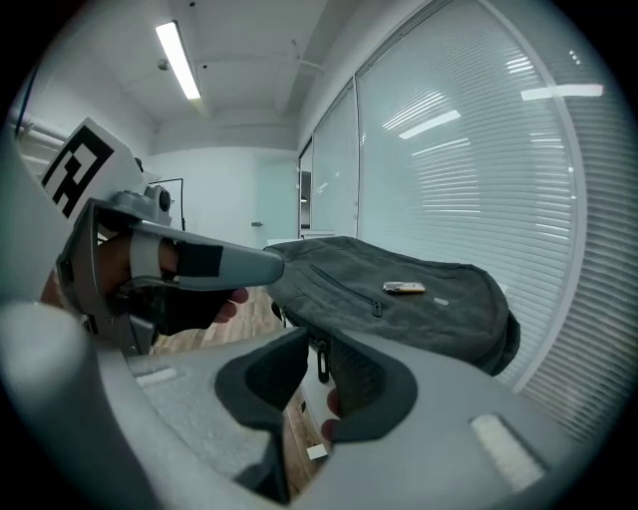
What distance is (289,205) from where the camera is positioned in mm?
2917

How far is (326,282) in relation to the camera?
26.5cm

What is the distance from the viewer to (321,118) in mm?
1543

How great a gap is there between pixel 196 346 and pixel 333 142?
2.33 metres

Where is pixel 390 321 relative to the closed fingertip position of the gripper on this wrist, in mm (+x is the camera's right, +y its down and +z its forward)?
(94, 29, 61)

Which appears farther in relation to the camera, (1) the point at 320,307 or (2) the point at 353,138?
(2) the point at 353,138

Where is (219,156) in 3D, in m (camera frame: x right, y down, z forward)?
(-1.943, -1.900, 2.299)

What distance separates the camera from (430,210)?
1.861ft

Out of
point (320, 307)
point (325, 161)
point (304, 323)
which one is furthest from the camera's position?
point (325, 161)

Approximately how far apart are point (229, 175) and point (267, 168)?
74.8 cm

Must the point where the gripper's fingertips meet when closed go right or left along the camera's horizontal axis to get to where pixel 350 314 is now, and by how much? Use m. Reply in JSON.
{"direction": "right", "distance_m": 0.045}

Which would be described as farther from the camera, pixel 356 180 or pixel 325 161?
pixel 325 161

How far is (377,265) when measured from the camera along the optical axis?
0.36 meters

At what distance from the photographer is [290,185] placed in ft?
9.34

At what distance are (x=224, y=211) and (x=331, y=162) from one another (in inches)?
87.53

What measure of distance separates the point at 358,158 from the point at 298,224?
2.17m

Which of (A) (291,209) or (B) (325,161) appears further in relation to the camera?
(A) (291,209)

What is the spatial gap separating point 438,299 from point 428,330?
0.09 metres

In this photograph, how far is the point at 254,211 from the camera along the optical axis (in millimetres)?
2718

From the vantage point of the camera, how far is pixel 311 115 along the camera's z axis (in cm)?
188.9

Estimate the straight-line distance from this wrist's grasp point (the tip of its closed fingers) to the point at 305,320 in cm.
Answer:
6.4

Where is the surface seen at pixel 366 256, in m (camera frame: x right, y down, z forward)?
(0.128, 0.005, 0.408)

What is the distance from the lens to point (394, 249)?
787 millimetres

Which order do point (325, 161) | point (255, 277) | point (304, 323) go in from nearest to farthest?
point (255, 277) → point (304, 323) → point (325, 161)

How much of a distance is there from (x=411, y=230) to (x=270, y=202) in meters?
2.70

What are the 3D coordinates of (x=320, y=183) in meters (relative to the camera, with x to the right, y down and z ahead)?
(0.004, -0.873, 1.750)

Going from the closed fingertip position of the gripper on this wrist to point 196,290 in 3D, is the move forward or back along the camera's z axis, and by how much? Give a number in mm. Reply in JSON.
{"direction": "back", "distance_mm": 36}
